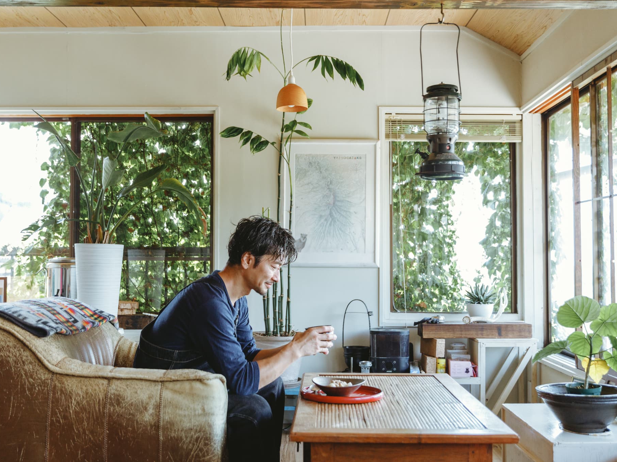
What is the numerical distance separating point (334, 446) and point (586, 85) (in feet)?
8.61

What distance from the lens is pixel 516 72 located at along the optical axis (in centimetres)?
391

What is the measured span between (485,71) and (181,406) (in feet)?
10.7

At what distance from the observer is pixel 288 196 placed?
12.7ft

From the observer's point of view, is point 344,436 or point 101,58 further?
point 101,58

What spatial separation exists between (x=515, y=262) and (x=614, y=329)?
182 centimetres

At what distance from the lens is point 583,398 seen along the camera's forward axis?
2.01 metres

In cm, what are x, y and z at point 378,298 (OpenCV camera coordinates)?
(48, 46, 384)

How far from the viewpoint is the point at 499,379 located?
12.4 ft

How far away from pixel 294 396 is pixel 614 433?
180 centimetres

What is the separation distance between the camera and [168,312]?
1954mm

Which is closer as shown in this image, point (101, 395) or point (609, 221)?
point (101, 395)

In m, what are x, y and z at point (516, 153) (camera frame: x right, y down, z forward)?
(1.46, -0.55, 3.95)

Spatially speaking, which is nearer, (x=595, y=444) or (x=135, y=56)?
(x=595, y=444)

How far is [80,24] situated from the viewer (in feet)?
12.7

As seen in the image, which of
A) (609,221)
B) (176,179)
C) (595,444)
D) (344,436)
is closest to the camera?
(344,436)

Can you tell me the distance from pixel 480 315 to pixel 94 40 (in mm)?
3282

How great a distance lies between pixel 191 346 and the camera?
193 cm

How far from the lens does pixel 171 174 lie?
4.03 m

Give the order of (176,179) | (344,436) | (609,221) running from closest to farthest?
1. (344,436)
2. (609,221)
3. (176,179)

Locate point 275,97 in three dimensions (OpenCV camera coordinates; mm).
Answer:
(-229, -933, 3889)

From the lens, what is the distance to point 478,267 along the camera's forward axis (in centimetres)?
394

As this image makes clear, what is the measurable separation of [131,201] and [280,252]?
7.44 ft
